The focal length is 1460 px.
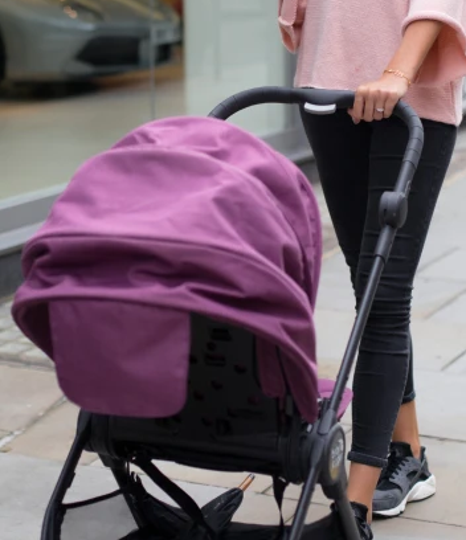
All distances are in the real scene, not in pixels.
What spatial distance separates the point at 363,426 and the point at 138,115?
184 inches

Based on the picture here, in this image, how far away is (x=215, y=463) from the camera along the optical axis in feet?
10.1

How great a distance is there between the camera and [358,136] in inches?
151

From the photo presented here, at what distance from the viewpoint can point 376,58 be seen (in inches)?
147

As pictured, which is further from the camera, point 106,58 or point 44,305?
point 106,58

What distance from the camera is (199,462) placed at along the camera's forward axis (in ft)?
10.1

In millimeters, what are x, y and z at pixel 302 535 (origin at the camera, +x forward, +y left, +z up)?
(3092, -148, -564)

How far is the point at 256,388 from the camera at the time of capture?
296cm

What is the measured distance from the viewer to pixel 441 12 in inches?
139

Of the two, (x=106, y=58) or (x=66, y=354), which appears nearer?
(x=66, y=354)

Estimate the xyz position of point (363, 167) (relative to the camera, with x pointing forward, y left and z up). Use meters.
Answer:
(3.87, -0.35, 0.27)

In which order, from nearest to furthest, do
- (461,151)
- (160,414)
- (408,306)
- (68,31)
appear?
(160,414) → (408,306) → (68,31) → (461,151)

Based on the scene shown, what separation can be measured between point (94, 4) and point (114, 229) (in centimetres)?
552

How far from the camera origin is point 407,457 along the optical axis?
4237 mm

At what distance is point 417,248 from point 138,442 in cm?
106

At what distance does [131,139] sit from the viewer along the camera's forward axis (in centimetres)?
301

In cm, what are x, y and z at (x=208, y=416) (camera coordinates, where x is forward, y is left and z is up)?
(302, 5, -30)

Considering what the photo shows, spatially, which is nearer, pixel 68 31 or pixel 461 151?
pixel 68 31

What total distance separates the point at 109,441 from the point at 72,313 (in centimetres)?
53

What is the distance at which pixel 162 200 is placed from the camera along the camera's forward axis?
9.05 feet

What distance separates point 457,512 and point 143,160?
1.80 metres

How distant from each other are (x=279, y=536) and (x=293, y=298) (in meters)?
0.69

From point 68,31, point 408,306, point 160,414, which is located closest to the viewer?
point 160,414
